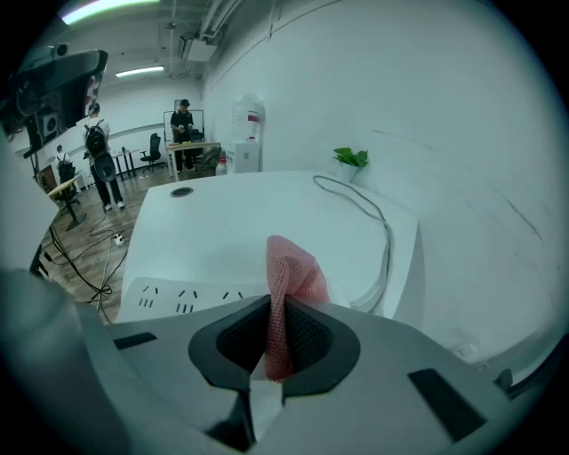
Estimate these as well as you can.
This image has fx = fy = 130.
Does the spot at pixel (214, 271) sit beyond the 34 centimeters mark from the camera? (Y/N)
N
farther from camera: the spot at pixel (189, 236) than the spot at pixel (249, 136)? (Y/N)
N
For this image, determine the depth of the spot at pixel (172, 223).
21.9 centimeters
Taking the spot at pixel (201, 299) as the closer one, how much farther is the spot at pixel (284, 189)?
33.2 centimeters
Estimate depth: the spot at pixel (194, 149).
316.2 centimeters
